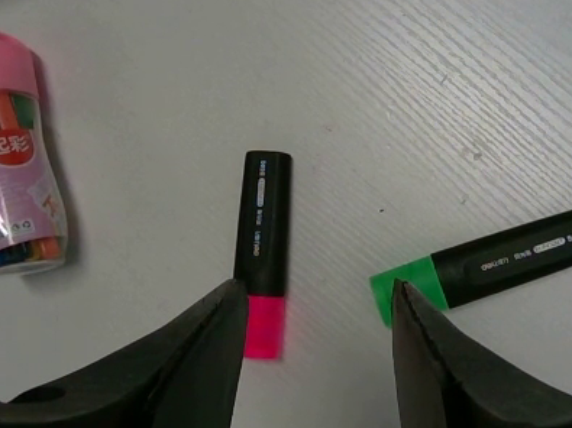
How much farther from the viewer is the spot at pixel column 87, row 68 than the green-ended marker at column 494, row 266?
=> 86 mm
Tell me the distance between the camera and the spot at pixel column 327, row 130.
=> 291 mm
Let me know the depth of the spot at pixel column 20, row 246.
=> 299 mm
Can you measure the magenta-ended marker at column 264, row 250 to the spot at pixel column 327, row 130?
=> 69 mm
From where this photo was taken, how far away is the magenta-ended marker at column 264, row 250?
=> 285 mm
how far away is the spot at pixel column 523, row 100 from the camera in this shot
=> 261 mm
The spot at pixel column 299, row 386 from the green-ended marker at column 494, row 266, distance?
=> 118 mm
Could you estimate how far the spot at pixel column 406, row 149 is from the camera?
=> 278 mm
